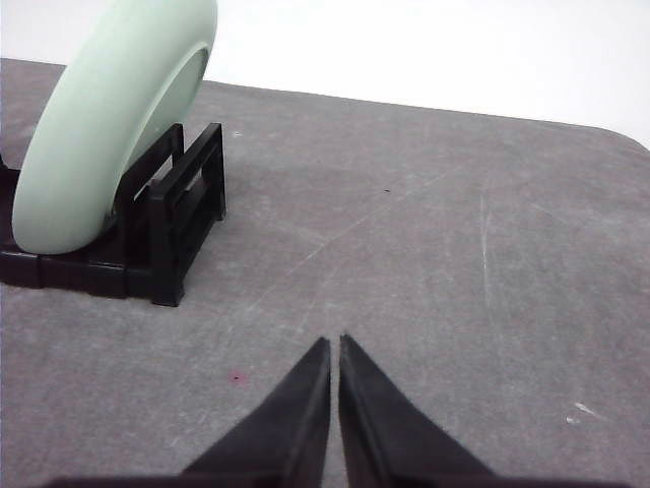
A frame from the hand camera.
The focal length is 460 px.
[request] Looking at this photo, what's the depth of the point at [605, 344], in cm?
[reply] It's about 30.5 cm away.
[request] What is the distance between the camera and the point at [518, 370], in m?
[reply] About 0.276 m.
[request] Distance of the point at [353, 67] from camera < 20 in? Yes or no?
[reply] no
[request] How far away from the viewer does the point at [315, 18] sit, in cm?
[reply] The camera is 63.7 cm from the point at [315, 18].
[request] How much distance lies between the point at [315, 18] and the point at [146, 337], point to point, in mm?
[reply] They're about 525 mm apart.
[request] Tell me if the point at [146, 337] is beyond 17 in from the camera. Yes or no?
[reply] no
